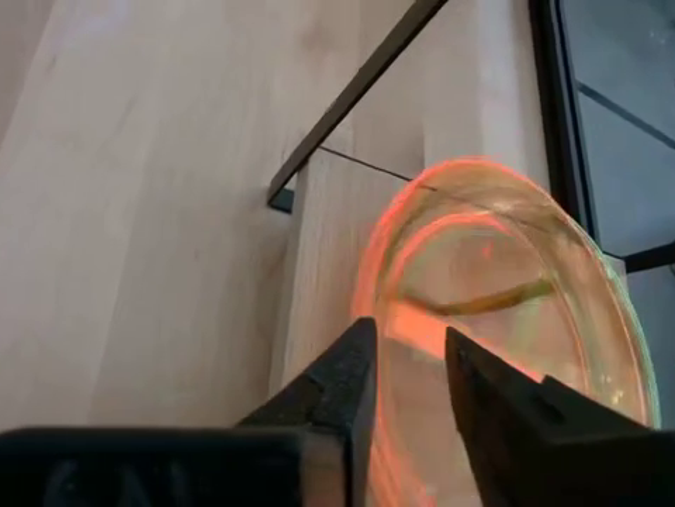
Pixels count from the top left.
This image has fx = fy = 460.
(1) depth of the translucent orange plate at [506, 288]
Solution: about 19 centimeters
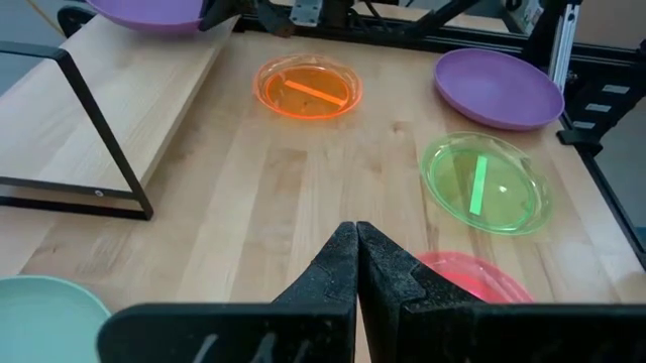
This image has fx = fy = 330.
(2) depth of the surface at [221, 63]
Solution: about 52 centimeters
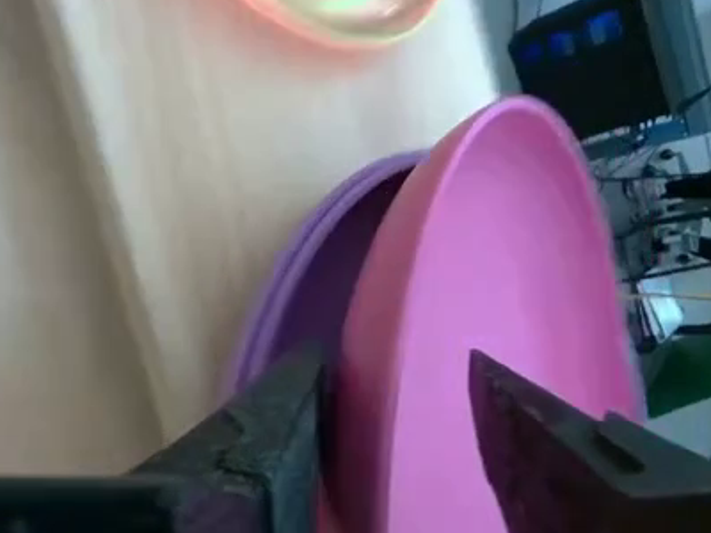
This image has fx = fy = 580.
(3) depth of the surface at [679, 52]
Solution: about 202 centimeters
